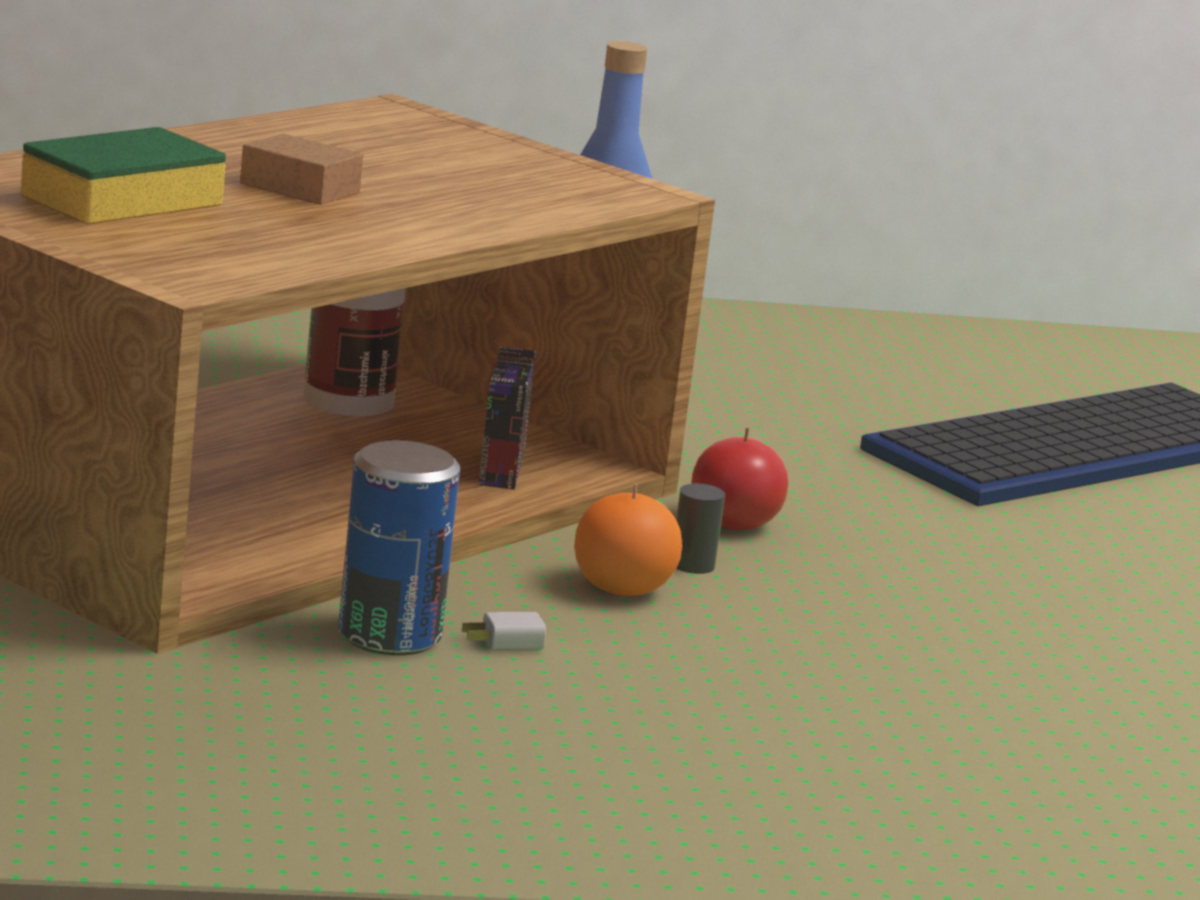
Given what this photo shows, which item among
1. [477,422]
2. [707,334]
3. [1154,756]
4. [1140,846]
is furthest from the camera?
[707,334]

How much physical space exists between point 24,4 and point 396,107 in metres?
0.411

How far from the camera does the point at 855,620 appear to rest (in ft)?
7.068

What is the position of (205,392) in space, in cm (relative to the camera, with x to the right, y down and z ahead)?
(-29.3, -4.3, 238.6)

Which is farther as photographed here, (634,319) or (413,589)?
(634,319)

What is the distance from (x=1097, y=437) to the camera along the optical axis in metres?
2.533

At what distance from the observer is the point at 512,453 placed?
225.8cm

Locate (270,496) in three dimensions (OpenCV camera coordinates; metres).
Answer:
(-0.226, 0.032, 2.201)

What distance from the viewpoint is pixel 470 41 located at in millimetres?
2713

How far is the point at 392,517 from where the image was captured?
6.483 feet

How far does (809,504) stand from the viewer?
235.6 centimetres

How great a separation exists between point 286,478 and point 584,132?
0.628 m

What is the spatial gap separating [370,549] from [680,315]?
397 millimetres

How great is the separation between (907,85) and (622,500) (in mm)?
777

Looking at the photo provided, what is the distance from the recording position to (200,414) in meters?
2.340

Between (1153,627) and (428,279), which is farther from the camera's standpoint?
(1153,627)

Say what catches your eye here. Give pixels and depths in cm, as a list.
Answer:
- sponge (122, 174): 204.4 cm
- cylinder (699, 527): 218.9 cm

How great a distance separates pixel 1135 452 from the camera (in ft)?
8.215
